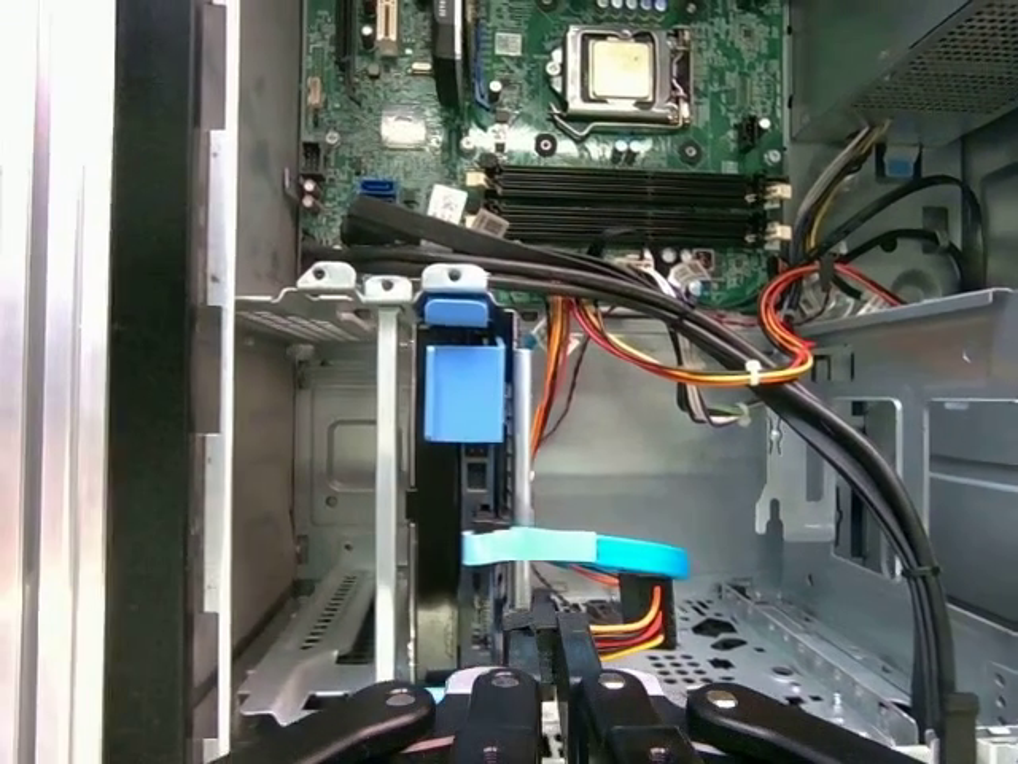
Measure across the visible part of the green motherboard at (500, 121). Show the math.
True size ≈ 24.6 cm
Endpoints: (303, 121), (781, 121)
Apparent size = 781 - 303 = 478 px
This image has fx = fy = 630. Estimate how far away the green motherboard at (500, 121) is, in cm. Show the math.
Depth = focal length · true size / apparent size = 630 · 24.6 / 478 = 32.4 cm
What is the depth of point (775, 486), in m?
0.280
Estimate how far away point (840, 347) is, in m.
0.281
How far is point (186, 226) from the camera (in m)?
0.150
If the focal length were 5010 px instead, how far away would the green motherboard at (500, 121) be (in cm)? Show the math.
Depth = focal length · true size / apparent size = 5010 · 24.6 / 478 = 257.8 cm
